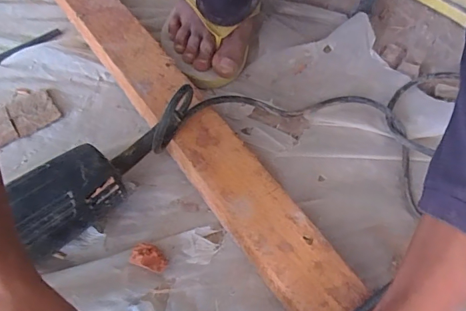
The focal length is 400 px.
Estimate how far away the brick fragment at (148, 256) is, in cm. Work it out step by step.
Endpoints: (131, 251), (168, 264)
True size ≈ 3.1 cm
Apparent size = √((168 − 131)² + (264 − 251)²) = 39 px
Distance = focal length × true size ÷ apparent size = 400 × 3.1 ÷ 39 = 31.8 cm
